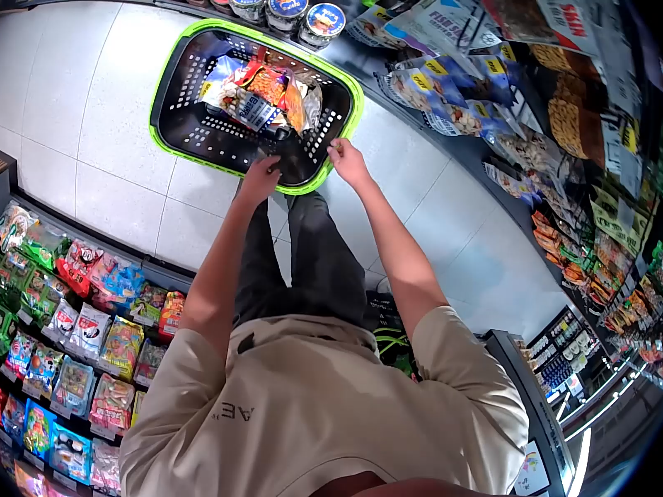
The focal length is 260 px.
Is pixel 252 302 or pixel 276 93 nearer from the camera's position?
pixel 252 302

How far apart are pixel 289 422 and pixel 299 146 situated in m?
0.806

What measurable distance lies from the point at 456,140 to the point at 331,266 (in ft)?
2.968

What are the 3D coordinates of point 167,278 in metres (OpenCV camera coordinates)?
(-0.907, 0.183, 1.195)

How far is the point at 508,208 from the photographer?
1.331 metres

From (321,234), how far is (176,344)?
0.435 meters

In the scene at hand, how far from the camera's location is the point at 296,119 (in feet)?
2.442

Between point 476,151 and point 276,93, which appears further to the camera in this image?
point 476,151

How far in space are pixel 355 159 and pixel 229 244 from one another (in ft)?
0.959

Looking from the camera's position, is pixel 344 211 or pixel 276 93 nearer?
pixel 276 93

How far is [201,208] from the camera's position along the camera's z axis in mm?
1080

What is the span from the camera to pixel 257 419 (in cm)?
19.0

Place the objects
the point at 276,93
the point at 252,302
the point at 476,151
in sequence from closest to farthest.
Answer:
the point at 252,302
the point at 276,93
the point at 476,151

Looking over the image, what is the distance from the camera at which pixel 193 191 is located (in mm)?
1019

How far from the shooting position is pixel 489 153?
3.392ft

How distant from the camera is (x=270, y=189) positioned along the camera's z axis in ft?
1.541

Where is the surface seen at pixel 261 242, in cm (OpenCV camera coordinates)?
(-17.7, -1.6, 62.9)

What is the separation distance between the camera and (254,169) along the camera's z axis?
1.564 feet

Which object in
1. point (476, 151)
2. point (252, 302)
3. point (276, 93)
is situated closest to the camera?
point (252, 302)

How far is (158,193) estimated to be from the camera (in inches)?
38.15

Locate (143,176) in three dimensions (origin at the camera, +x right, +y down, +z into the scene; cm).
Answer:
(-85.4, -31.8, 89.6)

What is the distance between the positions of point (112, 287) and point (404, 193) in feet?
5.097

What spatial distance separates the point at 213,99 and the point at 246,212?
0.612 metres
